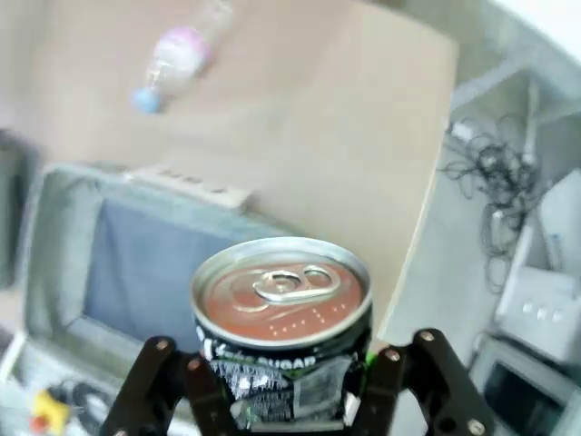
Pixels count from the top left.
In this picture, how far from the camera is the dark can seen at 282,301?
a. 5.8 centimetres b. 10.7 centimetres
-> b
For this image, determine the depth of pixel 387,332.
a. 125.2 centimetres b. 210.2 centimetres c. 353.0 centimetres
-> a
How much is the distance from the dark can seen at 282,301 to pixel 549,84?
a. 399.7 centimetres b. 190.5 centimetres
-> b
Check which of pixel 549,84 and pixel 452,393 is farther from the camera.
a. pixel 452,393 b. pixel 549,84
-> b
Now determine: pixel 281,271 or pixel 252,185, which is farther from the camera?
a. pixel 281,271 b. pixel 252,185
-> b
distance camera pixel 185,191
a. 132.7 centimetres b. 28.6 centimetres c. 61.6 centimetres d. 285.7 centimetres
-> b
